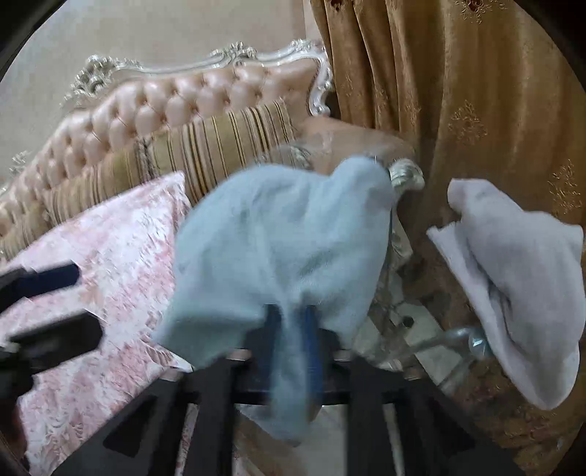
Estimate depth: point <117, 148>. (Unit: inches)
25.2
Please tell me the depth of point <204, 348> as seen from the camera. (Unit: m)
0.108
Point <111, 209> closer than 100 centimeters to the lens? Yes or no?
Yes.
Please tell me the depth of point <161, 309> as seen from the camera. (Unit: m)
0.215
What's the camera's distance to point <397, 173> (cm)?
54.4
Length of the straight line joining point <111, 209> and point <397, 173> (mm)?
744
